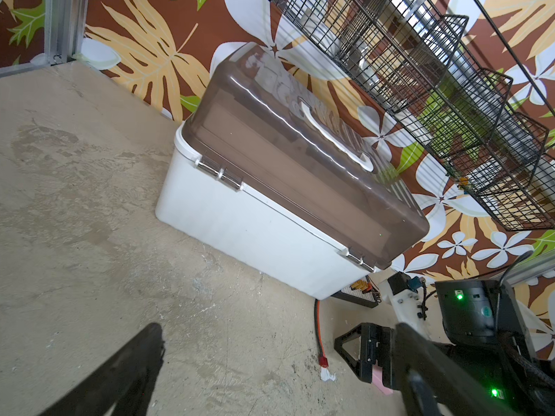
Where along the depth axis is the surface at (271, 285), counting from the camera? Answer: Roughly 38.1 cm from the viewpoint.
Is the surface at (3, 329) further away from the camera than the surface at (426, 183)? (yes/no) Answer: No
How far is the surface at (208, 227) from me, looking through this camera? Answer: About 31.8 cm from the camera.
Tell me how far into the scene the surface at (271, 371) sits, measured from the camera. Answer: Estimated at 29.8 cm.
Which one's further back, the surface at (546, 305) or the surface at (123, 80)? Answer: The surface at (546, 305) is further away.
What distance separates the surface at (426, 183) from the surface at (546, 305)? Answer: Approximately 47.5 cm.
